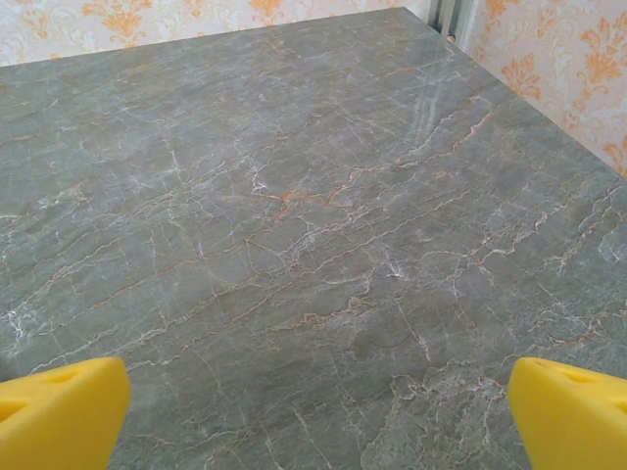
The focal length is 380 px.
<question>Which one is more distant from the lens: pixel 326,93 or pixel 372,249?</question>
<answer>Pixel 326,93.</answer>
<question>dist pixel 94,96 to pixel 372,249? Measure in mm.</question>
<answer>275 millimetres.</answer>
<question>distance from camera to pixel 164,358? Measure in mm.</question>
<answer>170 millimetres.</answer>
